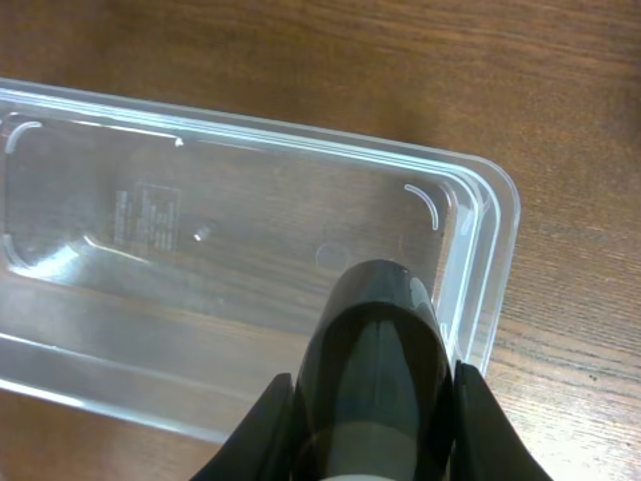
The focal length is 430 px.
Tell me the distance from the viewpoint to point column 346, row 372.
8.2 cm

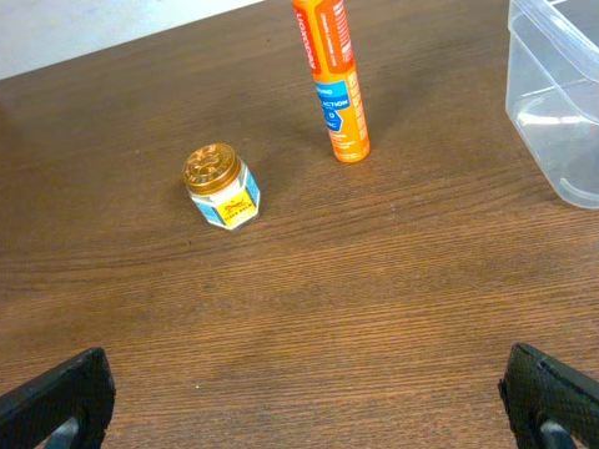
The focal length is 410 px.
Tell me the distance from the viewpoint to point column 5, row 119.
53.8 cm

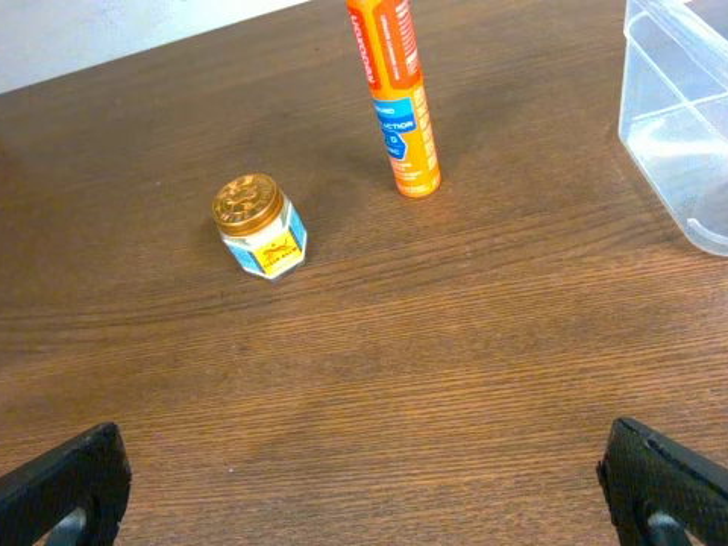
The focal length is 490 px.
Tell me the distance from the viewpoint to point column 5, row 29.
57.5 cm

